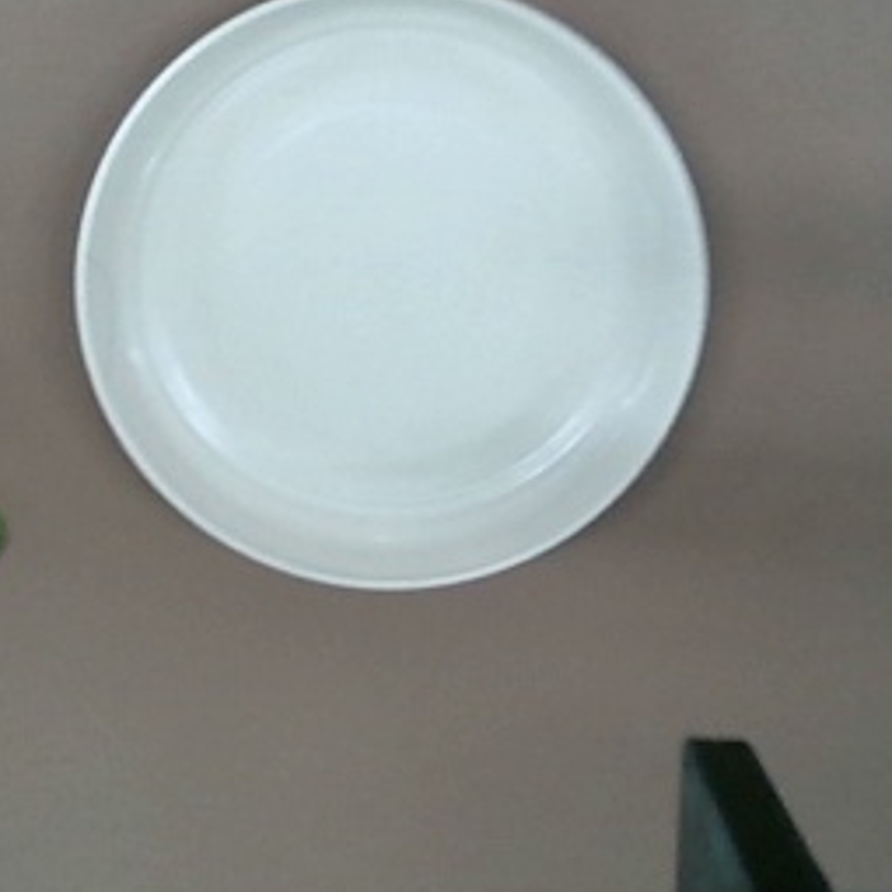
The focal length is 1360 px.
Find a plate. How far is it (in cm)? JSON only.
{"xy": [393, 250], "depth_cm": 44.6}
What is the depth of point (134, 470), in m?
0.47
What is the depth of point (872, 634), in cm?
47.4
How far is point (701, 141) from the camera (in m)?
0.44
